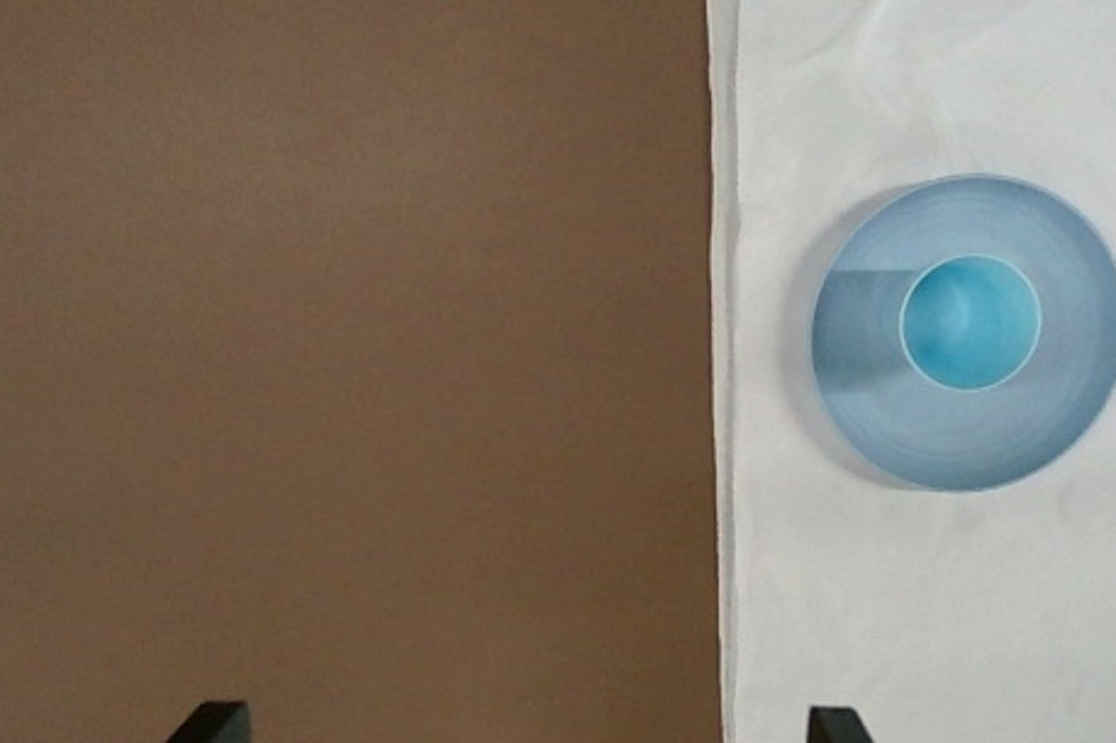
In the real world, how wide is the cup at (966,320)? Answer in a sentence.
The physical width of the cup at (966,320) comes out to 8.6 centimeters.
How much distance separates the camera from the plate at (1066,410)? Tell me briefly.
The scene depth at the plate at (1066,410) is 61.0 centimeters.
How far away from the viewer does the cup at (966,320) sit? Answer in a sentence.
Relative to the camera, the cup at (966,320) sits at a depth of 59.9 centimeters.
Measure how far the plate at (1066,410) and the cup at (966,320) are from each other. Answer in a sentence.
distance from the plate at (1066,410) to the cup at (966,320) is roughly 9.1 centimeters
